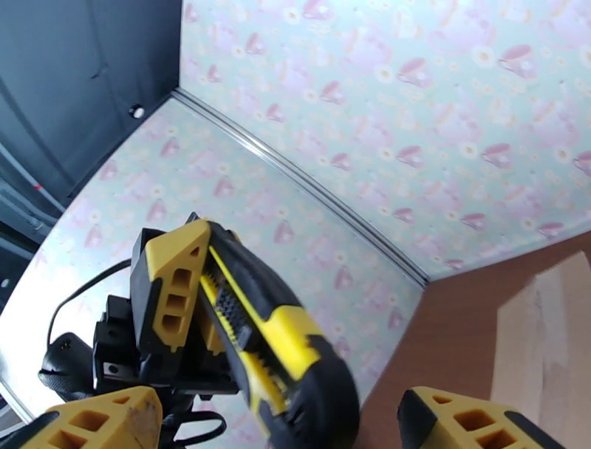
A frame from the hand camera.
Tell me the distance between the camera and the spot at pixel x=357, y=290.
Around 82.3 cm.
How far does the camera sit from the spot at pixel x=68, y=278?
Around 65.4 cm.
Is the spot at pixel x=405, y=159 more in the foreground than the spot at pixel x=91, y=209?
Yep.
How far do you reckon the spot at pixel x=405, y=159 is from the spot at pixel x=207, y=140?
Around 54.2 cm.
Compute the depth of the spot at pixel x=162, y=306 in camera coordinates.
Around 14.1 cm.
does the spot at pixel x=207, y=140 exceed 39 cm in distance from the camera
Yep.
